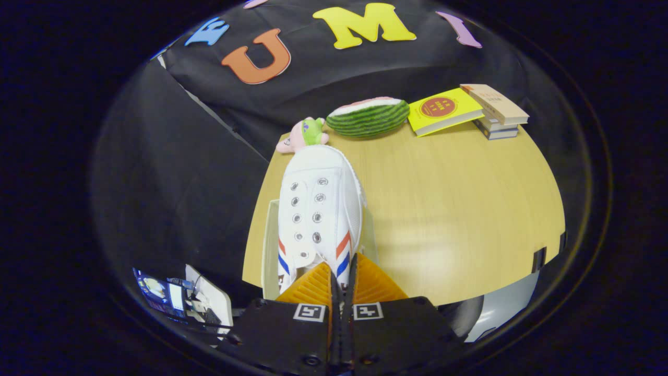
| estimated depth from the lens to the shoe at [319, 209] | 5 in. |
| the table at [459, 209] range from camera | 13 in. |
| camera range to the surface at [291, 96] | 26 in. |
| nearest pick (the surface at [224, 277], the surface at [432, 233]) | The surface at [432, 233]. |
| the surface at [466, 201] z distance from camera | 13 in. |
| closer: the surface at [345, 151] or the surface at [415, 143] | The surface at [415, 143]. |
